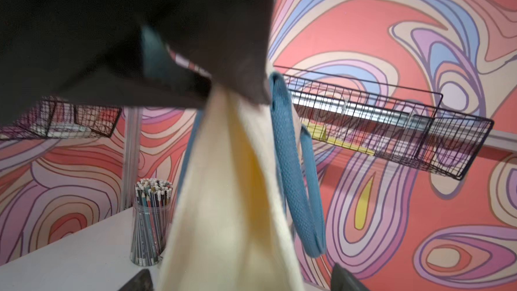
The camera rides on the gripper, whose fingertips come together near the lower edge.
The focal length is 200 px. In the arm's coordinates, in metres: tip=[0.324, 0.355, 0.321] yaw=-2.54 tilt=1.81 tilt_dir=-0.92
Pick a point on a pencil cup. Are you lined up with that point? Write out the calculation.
Pencil cup: at (150, 218)
Going straight down, the gripper lands: below the picture
Gap right in the picture ≈ -0.191 m
Gap up in the picture ≈ 0.341 m
Picture right, in the arm's axes = (cos(yaw), sin(yaw)) = (cos(-2.54), sin(-2.54)) = (-0.824, -0.566)
Picture up, in the arm's axes = (-sin(yaw), cos(yaw)) = (0.566, -0.824)
Move = gap right * picture right + gap up * picture up = -0.191 * (-0.824, -0.566) + 0.341 * (0.566, -0.824) = (0.350, -0.173) m
New position = tip + move = (0.324, 0.355) + (0.350, -0.173) = (0.674, 0.182) m
Distance to move = sqrt(0.350^2 + (-0.173)^2) = 0.390 m
Lined up (within 0.02 m)? 0.390 >= 0.02, so no
